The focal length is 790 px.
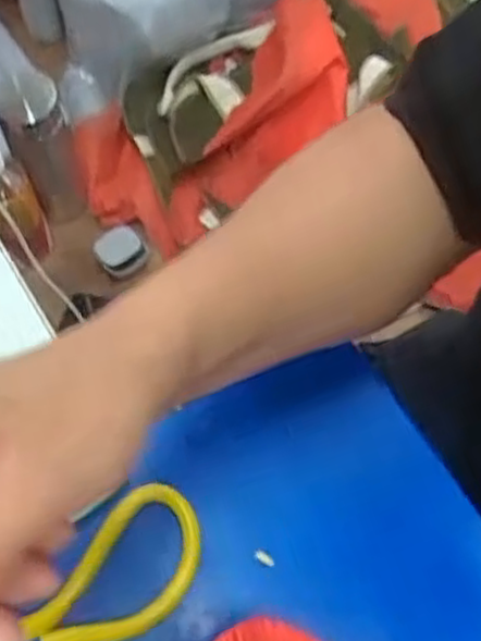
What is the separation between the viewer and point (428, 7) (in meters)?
0.959

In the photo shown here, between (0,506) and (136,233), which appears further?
(136,233)

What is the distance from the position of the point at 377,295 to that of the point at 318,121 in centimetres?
61.1

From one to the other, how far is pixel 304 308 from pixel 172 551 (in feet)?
0.483

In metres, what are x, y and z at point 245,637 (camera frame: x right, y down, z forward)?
(0.002, 0.132, 0.327)

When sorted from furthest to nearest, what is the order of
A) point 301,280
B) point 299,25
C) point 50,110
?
1. point 299,25
2. point 50,110
3. point 301,280

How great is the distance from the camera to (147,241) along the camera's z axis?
0.976 meters

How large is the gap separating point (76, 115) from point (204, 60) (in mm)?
183

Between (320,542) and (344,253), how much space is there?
0.168 m

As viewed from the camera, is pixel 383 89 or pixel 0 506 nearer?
pixel 0 506

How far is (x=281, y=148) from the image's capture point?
0.952 metres

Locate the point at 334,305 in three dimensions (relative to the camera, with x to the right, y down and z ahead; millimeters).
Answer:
(43, -7, 365)

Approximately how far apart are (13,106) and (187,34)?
272 mm

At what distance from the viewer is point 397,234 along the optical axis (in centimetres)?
39.5

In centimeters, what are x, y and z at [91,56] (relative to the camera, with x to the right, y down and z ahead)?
(-18.6, -33.0, 98.0)

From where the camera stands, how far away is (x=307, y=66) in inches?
36.11

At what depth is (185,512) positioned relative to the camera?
0.406 meters

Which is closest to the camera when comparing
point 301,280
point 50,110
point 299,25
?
point 301,280

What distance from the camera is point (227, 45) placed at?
1.044 meters

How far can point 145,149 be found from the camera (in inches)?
40.07

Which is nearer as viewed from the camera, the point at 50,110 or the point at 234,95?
the point at 50,110

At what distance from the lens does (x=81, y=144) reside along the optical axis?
98.2cm

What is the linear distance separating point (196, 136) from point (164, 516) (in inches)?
25.90
